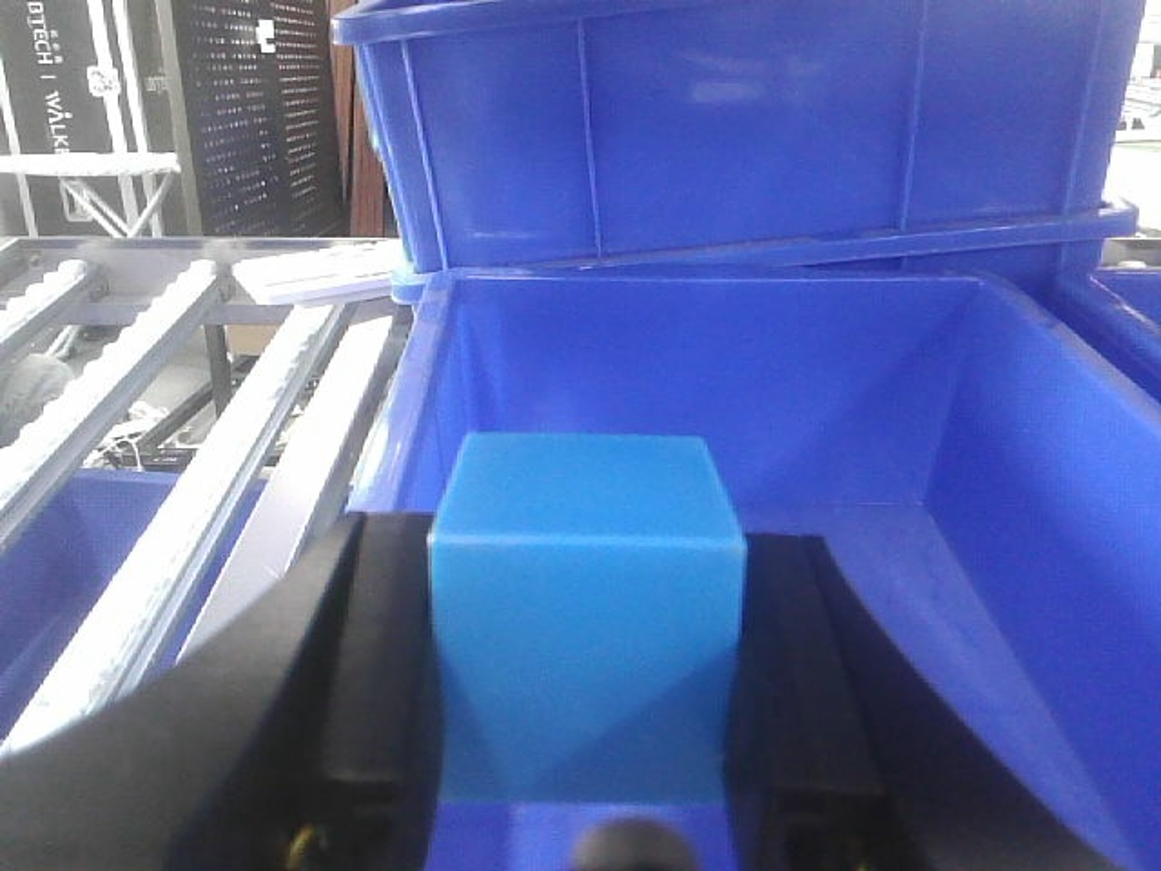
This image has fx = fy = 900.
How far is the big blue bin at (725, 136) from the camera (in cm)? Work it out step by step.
True size ≈ 44.1 cm
Edge pixels: (372, 136), (1111, 136)
Apparent size = 1111 − 372 = 739 px
Distance = focal length × true size / apparent size = 900 × 44.1 / 739 = 53.7 cm
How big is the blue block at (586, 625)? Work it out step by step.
True size ≈ 4.6 cm
Edge pixels: (584, 799), (589, 436)
Apparent size = √((589 − 584)² + (799 − 436)²) = 363 px
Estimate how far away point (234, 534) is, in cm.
65.9
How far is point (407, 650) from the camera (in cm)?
9.3
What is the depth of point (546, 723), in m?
0.105
